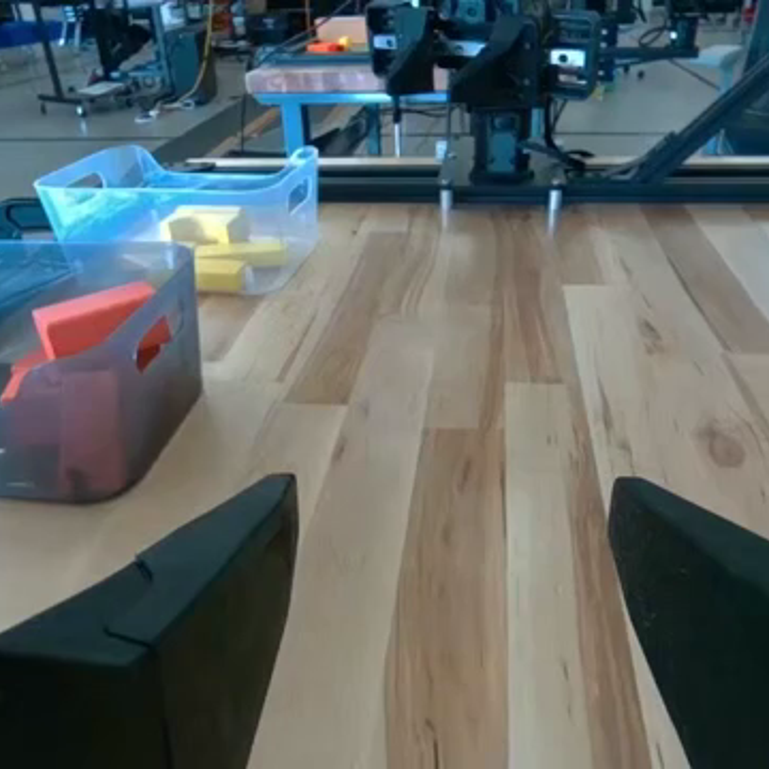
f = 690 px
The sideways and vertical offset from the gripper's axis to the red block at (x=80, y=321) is 6.5 inches left and 1.0 inches down.
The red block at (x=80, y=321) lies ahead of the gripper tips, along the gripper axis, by 8.7 inches.
